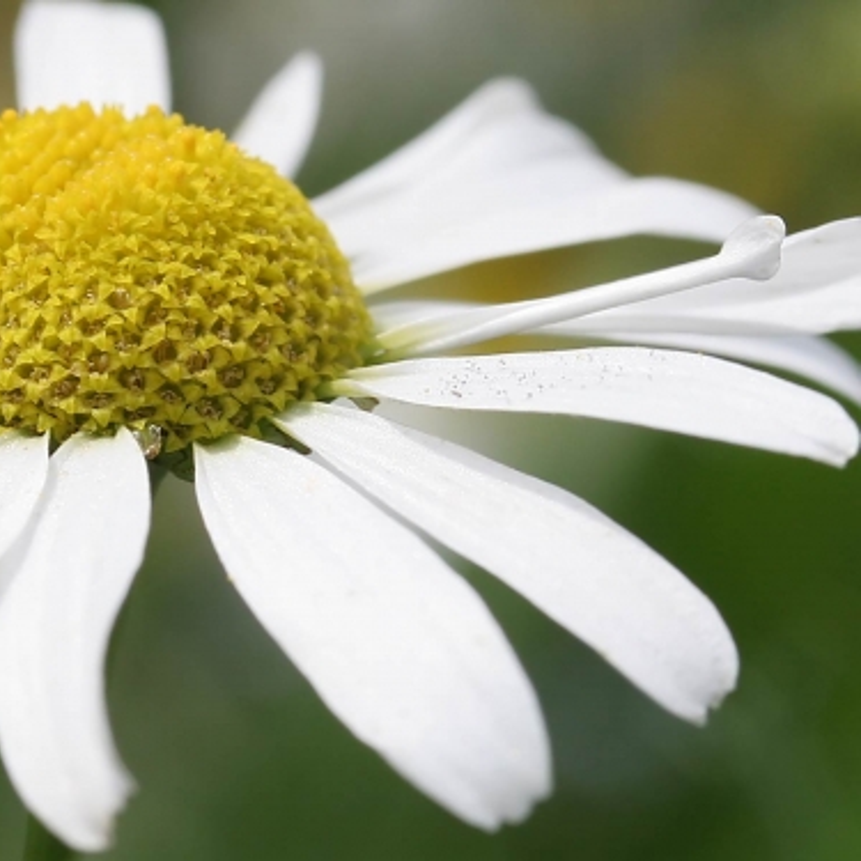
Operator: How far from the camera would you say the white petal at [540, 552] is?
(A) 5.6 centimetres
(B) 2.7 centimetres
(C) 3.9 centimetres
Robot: A
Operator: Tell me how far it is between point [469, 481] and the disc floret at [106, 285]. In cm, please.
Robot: 1.2 centimetres
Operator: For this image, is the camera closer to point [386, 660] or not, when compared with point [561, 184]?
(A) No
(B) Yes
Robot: B
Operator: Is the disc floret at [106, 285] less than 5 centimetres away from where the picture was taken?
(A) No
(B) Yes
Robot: A
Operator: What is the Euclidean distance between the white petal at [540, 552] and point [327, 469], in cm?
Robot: 0.7 centimetres
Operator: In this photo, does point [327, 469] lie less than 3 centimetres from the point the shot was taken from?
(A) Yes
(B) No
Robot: B
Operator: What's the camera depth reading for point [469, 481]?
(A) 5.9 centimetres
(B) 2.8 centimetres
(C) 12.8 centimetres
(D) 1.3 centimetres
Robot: A
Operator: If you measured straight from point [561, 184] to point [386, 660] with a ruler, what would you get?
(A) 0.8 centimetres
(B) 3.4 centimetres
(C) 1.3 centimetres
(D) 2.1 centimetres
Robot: B
